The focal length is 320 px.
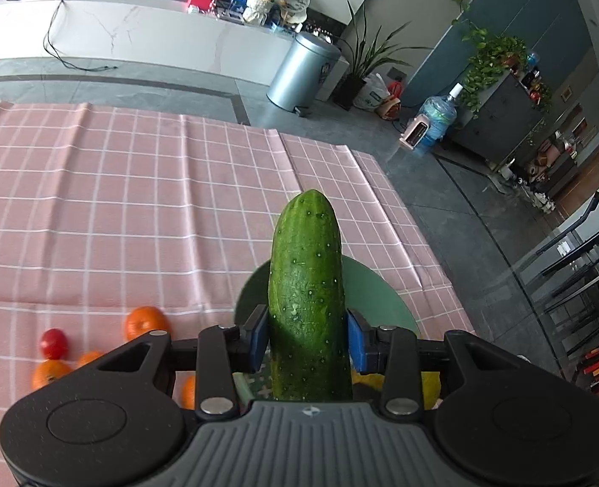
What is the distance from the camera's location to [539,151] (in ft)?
11.71

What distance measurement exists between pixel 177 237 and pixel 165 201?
0.176 feet

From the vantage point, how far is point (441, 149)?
2.49 meters

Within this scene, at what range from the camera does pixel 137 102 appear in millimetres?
1070

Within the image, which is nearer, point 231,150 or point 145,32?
point 231,150

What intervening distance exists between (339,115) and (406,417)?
1968mm

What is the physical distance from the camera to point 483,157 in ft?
10.15

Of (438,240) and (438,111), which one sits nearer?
(438,240)

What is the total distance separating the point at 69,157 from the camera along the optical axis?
0.31 meters

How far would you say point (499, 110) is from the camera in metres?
2.24

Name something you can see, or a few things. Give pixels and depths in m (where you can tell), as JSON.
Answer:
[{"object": "water bottle", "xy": [436, 118]}, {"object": "small red tomato", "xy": [53, 342], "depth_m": 0.187}, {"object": "green colander", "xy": [376, 294], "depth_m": 0.321}, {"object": "green cucumber", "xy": [306, 294], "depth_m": 0.134}, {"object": "pink checked cloth", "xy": [118, 210], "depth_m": 0.314}, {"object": "metal bin", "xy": [302, 70], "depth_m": 1.377}]

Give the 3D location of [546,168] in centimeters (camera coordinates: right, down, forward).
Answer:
(382.6, -115.7, 369.5)

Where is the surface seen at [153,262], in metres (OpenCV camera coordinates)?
(-0.149, 0.020, 0.299)

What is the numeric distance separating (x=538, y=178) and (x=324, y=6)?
4293mm

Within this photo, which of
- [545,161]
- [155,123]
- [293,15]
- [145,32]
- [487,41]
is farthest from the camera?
[545,161]

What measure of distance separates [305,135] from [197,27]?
787 mm

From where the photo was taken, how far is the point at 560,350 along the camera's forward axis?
1.52m

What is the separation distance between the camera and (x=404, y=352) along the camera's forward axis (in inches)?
3.29
